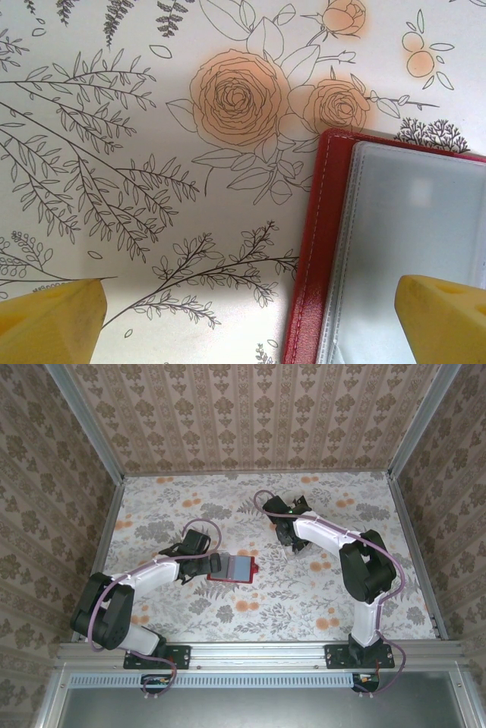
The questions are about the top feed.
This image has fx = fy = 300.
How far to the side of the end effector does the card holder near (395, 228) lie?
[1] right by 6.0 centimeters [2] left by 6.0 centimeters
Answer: 1
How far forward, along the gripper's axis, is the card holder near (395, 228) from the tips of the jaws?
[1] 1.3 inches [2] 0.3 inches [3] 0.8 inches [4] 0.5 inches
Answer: 1
